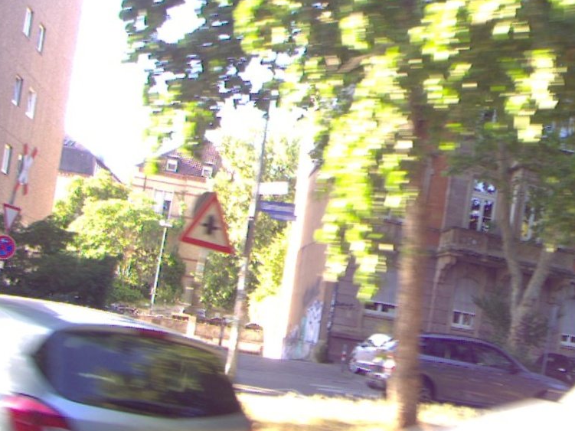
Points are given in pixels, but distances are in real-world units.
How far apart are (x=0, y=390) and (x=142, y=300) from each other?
6940cm

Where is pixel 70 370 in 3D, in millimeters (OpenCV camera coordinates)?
(-1019, 721, 3742)

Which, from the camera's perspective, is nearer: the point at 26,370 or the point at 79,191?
the point at 26,370

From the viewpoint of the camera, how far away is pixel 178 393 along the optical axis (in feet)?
13.7

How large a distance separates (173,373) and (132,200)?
73517 mm

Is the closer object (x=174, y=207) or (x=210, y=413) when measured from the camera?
(x=210, y=413)

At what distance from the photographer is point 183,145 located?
7.62 m

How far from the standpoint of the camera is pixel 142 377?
12.9 ft

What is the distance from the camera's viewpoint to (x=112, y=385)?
381 centimetres

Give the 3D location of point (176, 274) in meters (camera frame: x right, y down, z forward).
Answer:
(-10.95, 5.92, 78.91)

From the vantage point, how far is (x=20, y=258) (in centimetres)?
2164

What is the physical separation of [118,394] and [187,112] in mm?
4300

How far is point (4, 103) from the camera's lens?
3281 centimetres

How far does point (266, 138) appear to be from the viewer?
13884 mm

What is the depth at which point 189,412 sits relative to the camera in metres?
3.98

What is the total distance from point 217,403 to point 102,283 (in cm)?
1852

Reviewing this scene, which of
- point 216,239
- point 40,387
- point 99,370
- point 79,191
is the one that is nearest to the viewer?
point 40,387

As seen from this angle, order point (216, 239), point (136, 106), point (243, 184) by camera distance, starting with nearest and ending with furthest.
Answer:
1. point (136, 106)
2. point (216, 239)
3. point (243, 184)

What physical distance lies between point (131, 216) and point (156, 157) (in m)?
67.6

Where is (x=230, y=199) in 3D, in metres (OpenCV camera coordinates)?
(-4.82, -1.20, 69.95)

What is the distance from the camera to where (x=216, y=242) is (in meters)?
9.95

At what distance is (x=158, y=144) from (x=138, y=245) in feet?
216
